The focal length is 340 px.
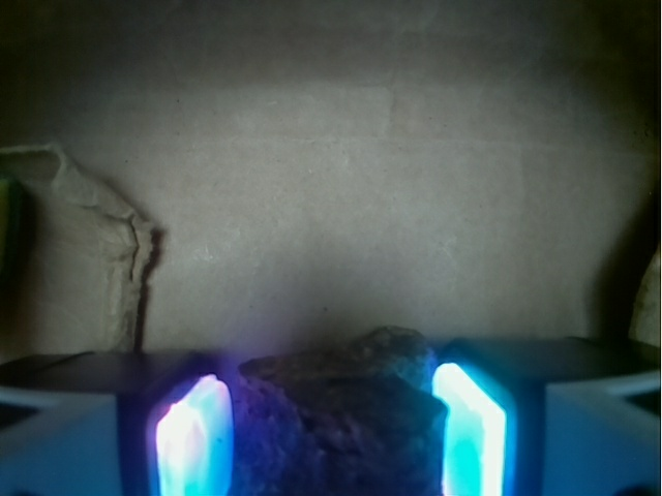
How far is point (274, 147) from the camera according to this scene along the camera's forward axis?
0.221ft

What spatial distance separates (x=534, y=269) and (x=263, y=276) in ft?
0.19

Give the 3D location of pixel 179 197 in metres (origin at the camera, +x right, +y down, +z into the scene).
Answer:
(-0.026, -0.011, 0.065)

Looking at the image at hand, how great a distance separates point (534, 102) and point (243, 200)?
0.219 feet

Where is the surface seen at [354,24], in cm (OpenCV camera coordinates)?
(0.8, -4.5, 6.4)

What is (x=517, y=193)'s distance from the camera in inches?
2.81

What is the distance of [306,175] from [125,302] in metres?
0.04

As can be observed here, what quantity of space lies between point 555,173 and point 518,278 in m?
0.03

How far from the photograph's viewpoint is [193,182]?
0.07 meters

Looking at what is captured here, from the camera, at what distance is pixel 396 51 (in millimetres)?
67

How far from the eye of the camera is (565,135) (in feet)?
0.24

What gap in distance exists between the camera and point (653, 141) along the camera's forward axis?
2.95 inches

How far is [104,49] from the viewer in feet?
0.20

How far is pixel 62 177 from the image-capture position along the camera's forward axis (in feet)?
0.20

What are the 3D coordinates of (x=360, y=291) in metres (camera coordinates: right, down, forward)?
(0.009, 0.008, 0.068)

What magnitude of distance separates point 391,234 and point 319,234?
15mm

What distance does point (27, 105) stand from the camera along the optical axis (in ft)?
0.20

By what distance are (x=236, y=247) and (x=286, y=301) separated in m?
0.01
